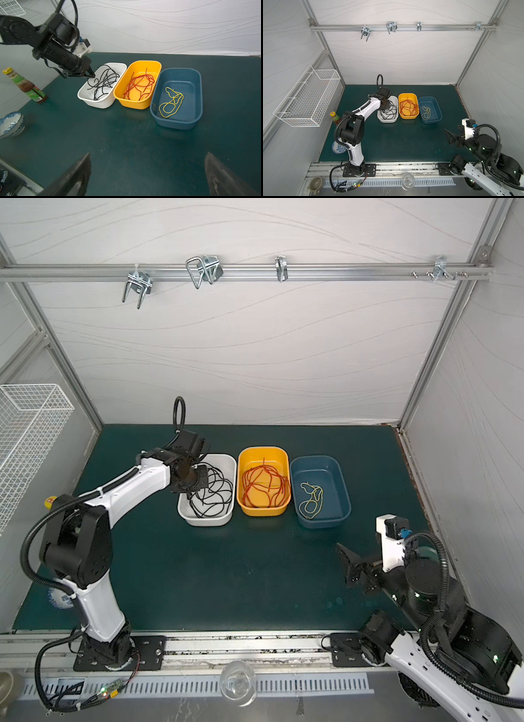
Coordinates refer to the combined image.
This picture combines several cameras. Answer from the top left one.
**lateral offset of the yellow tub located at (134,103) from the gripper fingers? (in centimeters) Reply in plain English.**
4.6 cm to the left, more or less.

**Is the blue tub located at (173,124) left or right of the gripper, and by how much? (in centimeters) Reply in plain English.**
Maybe 8.1 cm to the right.

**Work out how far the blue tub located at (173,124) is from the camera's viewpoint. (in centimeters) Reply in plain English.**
35.0 cm, roughly.

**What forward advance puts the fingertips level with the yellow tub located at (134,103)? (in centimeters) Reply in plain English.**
Looks like 30.6 cm.

